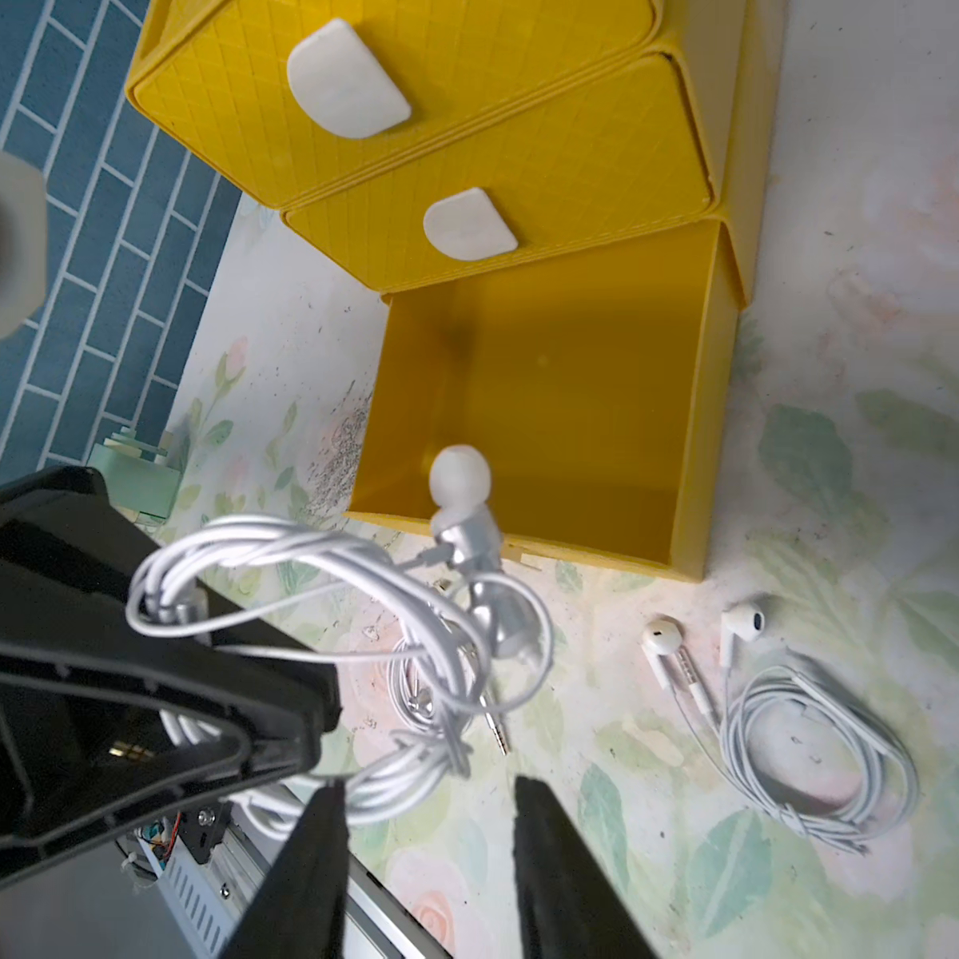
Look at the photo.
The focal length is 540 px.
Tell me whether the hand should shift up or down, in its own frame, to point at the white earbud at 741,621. down
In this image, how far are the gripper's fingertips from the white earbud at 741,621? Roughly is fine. 20 cm
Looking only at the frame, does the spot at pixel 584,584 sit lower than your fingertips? no
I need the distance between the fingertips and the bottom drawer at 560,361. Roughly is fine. 27 cm
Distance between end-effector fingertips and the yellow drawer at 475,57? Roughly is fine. 19 cm
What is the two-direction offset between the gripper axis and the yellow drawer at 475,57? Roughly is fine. 2 cm right / 13 cm up
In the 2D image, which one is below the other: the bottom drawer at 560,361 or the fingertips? the fingertips
